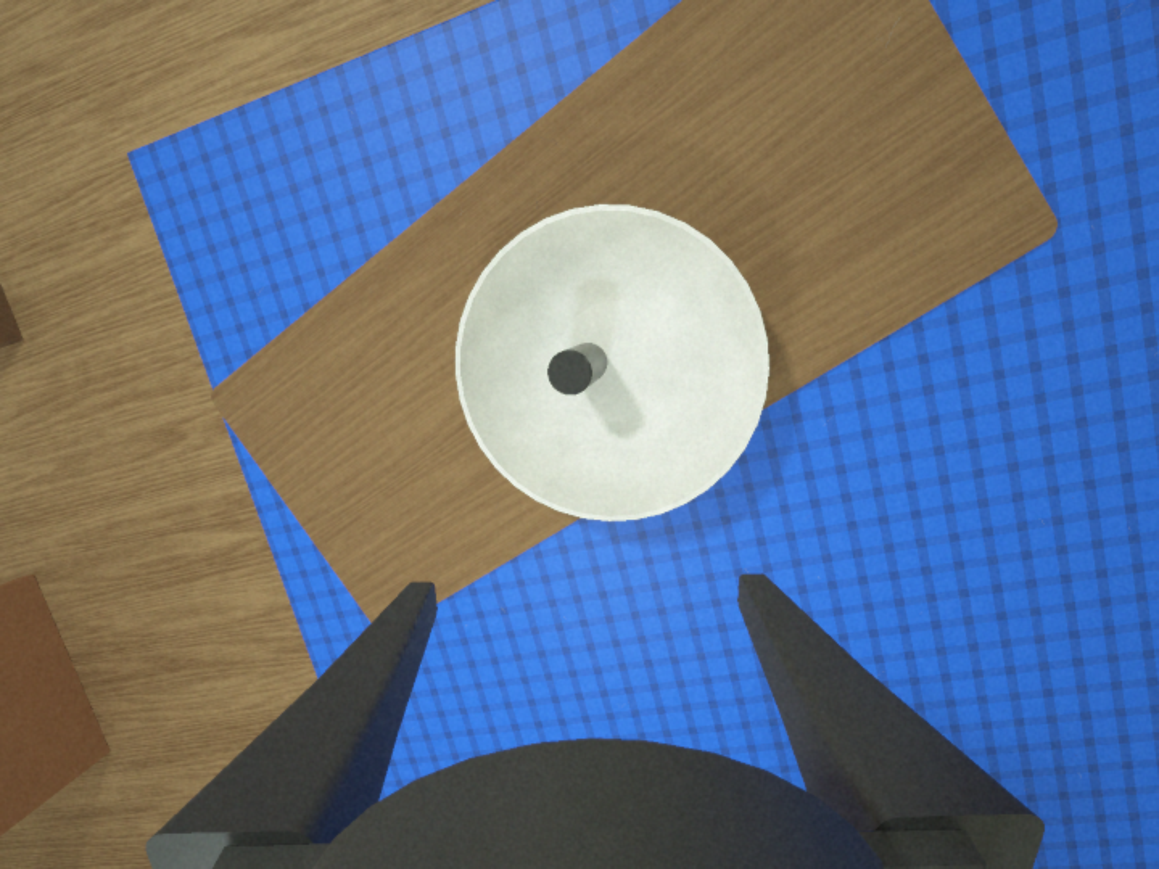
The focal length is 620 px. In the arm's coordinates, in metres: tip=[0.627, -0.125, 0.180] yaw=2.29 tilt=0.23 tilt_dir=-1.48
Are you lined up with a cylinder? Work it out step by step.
Cylinder: at (577, 367)
Spot straight below the gripper: (654, 416)
Gap right in the picture ≈ -0.039 m
Gap up in the picture ≈ 0.038 m
Picture right, in the arm's axes = (cos(yaw), sin(yaw)) = (cos(2.29), sin(2.29)) = (-0.659, 0.752)
Picture up, in the arm's axes = (-sin(yaw), cos(yaw)) = (-0.752, -0.659)
Move = gap right × picture right + gap up × picture up = -0.039 × (-0.659, 0.752) + 0.038 × (-0.752, -0.659) = (-0.003, -0.054) m
New position = tip + move = (0.627, -0.125) + (-0.003, -0.054) = (0.624, -0.179) m
Length of the move = √((-0.003)² + (-0.054)²) = 0.054 m
Lined up (within 0.02 m)? 0.054 ≥ 0.02, so no
